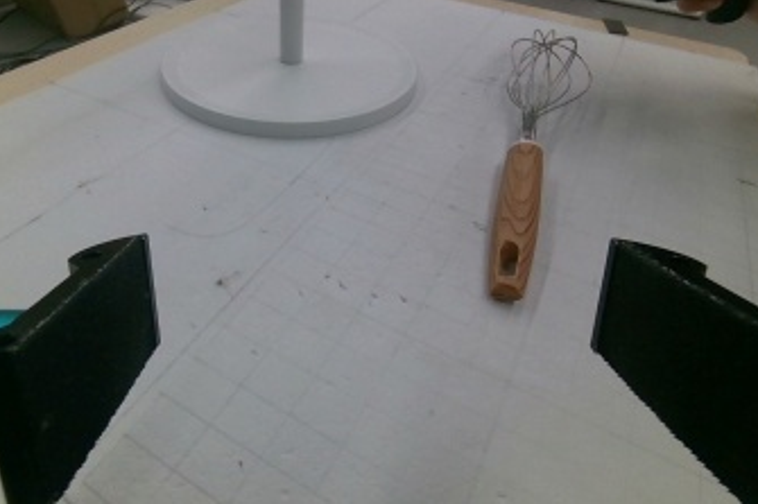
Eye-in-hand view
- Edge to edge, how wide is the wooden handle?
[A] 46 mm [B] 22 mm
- [B]
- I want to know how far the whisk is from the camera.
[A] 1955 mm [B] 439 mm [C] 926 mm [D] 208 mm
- [B]
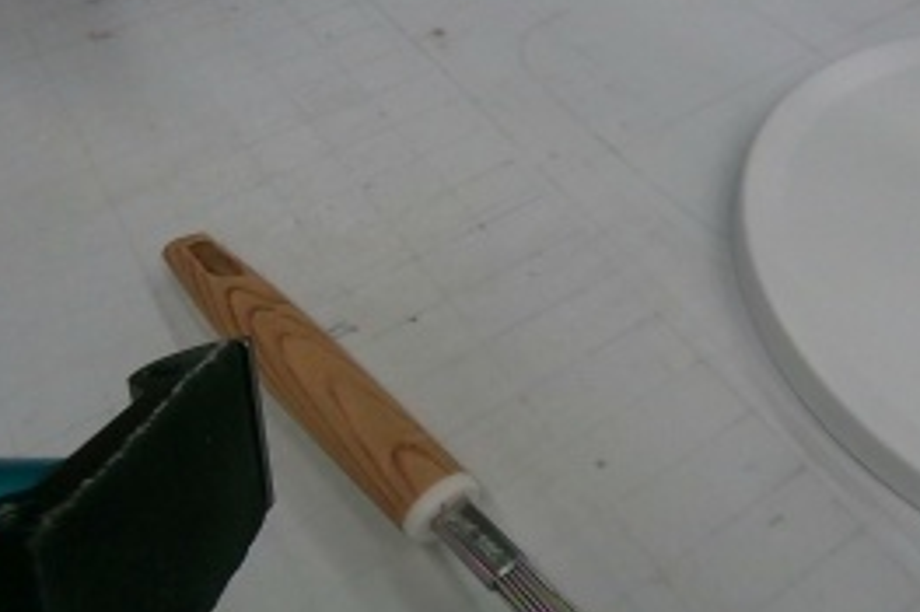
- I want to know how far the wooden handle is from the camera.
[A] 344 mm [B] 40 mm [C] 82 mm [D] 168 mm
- [D]
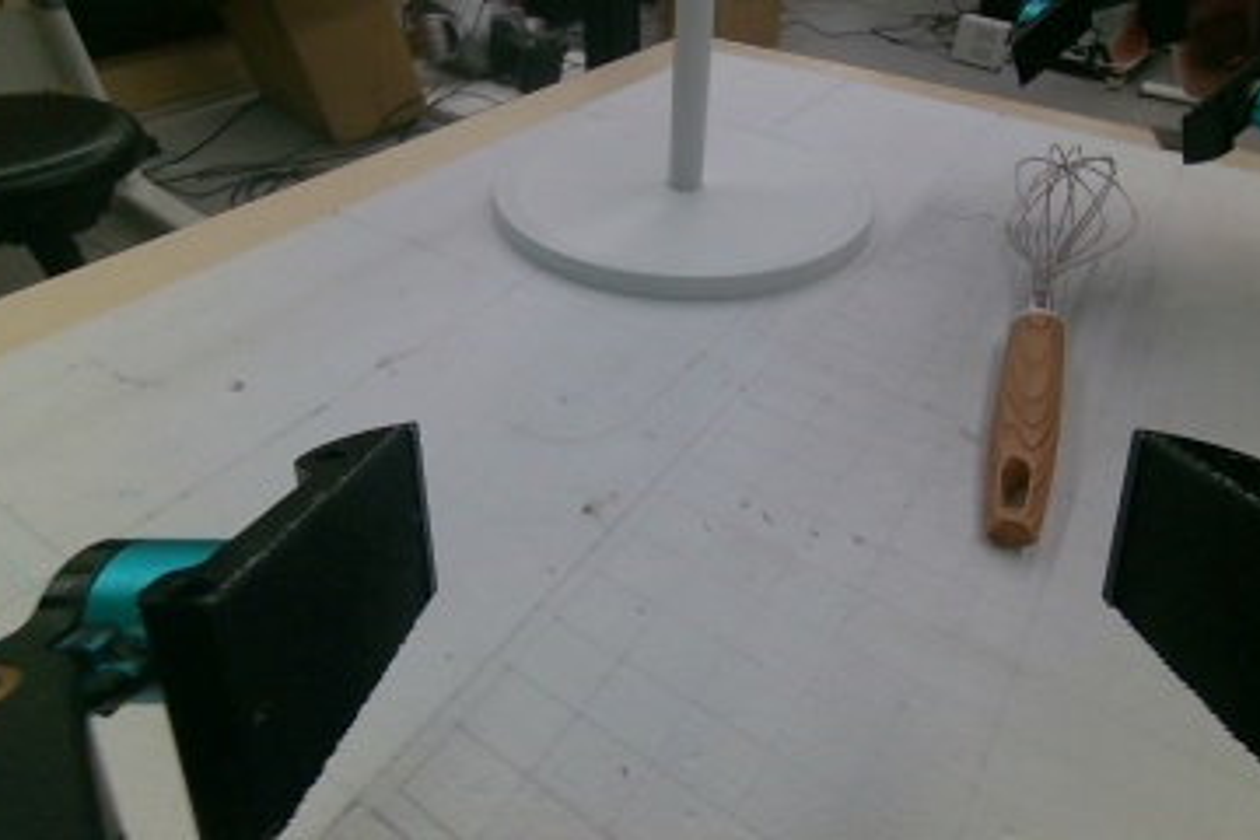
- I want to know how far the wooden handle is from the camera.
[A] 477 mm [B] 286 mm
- [B]
